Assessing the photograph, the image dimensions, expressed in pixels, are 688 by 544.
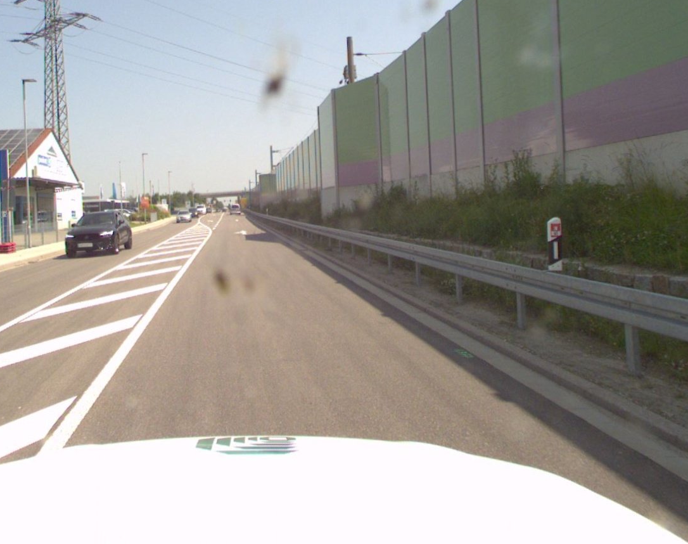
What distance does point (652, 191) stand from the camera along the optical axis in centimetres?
997

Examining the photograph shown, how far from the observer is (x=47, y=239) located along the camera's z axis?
1114 inches

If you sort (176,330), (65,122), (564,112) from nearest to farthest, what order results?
1. (176,330)
2. (564,112)
3. (65,122)

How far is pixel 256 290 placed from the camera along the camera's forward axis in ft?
36.6

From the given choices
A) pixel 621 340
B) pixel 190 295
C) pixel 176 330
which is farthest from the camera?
pixel 190 295

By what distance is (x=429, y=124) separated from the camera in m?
20.2

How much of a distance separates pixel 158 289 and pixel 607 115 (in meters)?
8.50

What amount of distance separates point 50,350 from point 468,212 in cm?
1036

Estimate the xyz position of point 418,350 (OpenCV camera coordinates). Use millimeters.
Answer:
(702, 779, 6730)

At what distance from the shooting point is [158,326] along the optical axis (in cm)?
776

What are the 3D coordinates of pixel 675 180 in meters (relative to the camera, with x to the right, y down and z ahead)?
(4.70, -1.37, 9.87)

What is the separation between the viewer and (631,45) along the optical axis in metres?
10.4

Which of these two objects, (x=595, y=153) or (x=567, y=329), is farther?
(x=595, y=153)

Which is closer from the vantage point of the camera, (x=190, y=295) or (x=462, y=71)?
(x=190, y=295)

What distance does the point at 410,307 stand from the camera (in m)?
9.67

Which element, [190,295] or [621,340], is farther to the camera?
[190,295]

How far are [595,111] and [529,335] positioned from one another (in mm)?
5883

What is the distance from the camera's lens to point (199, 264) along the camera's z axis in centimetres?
1634

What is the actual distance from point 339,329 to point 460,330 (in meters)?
1.45

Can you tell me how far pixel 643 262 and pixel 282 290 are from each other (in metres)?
5.58

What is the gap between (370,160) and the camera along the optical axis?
26895 mm

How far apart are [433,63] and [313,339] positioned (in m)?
14.5

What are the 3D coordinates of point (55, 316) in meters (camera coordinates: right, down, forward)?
(-4.32, 0.67, 8.68)
